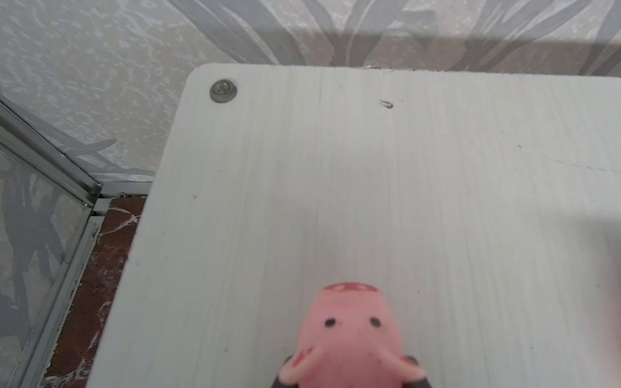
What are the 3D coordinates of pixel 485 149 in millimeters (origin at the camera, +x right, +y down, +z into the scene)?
(79, -19, 137)

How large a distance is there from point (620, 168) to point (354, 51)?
265mm

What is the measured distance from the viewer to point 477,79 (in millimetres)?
156

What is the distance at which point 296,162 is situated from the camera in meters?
0.143

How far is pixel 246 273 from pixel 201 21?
0.288 metres

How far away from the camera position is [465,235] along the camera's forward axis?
0.396ft

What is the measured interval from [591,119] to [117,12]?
15.32 inches

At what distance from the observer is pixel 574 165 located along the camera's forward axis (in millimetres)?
130

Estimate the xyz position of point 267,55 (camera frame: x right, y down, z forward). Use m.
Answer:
(-0.043, -0.138, 0.358)

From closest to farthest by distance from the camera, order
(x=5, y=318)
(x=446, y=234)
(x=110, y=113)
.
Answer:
(x=446, y=234) → (x=110, y=113) → (x=5, y=318)

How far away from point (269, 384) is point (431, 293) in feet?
0.199

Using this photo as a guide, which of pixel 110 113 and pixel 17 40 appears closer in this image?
pixel 17 40

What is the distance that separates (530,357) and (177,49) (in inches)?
15.21

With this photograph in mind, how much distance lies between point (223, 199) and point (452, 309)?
0.096 meters

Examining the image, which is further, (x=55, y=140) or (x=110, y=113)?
(x=55, y=140)

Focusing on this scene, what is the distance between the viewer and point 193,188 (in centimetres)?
14.1

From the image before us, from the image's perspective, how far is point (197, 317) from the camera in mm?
118

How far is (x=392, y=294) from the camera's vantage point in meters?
0.114

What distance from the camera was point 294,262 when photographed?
0.123m

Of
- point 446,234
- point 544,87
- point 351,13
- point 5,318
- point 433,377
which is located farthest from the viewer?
point 5,318

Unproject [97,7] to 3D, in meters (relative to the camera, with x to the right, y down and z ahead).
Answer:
(-0.193, -0.161, 0.332)

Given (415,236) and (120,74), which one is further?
(120,74)

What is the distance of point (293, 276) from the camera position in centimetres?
12.1
